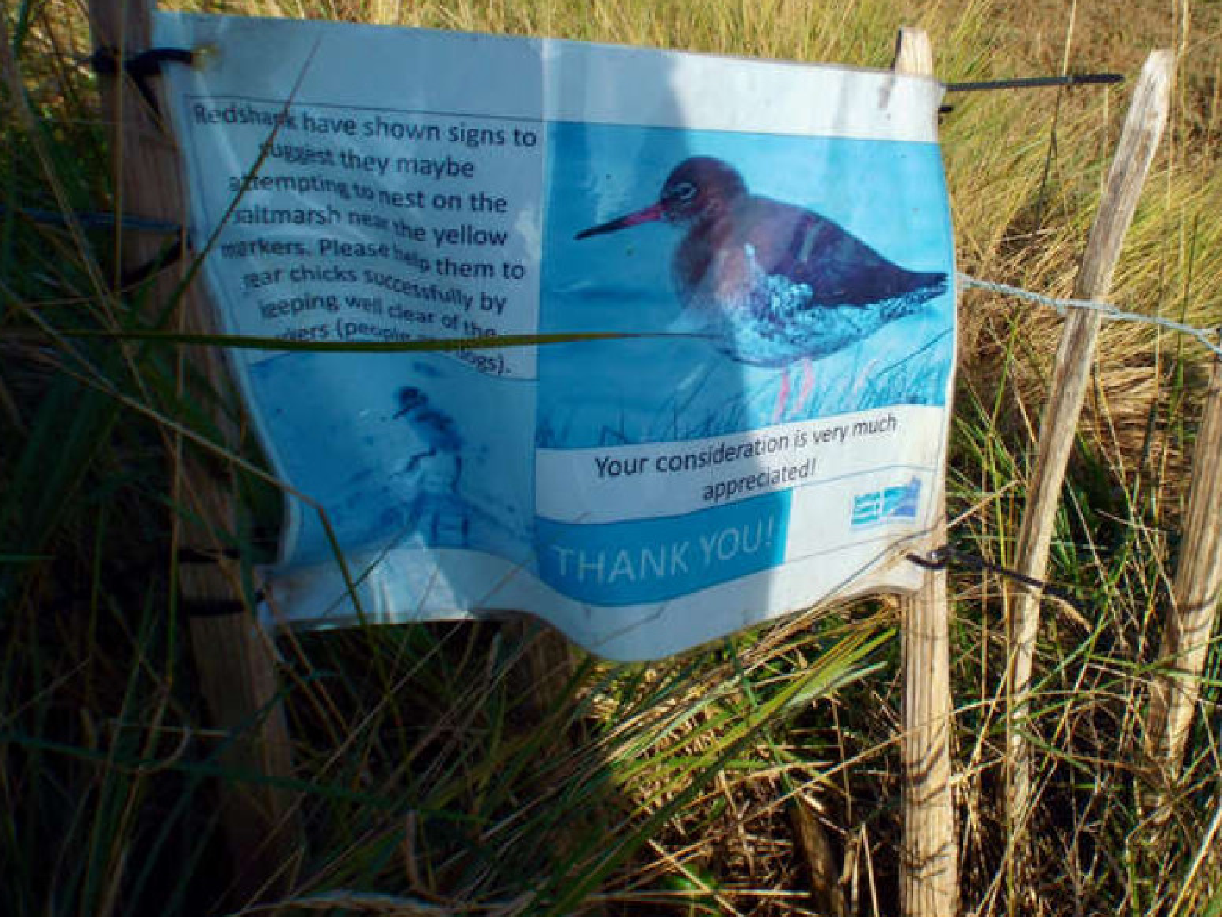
Of the laminated sign @ <625, 290> and the thin wooden stake @ <1069, 402>, the more distant from the viewpoint is the thin wooden stake.
By my estimate, the black cable tie @ <1034, 82> is 64 cm from the camera.
In this image, point <931, 638> is behind point <285, 182> by roughly 19 cm.
Comparing point <149, 33> with point <713, 350>, the object at greater depth is point <713, 350>.
distance from the thin wooden stake @ <1069, 402> to the black cable tie @ <1034, 82> is roughly 20 cm
